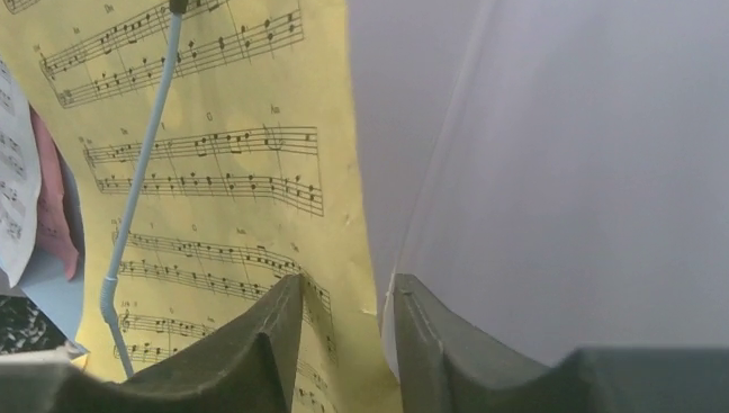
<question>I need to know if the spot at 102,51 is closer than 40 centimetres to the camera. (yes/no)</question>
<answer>yes</answer>
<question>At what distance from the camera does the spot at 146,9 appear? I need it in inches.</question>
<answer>It's 6 inches away.</answer>
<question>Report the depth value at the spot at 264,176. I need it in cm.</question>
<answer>About 14 centimetres.</answer>
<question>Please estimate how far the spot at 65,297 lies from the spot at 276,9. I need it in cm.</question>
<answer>~24 centimetres</answer>
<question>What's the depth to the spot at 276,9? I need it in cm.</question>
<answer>About 12 centimetres from the camera.</answer>
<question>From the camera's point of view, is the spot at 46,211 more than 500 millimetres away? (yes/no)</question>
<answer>no</answer>
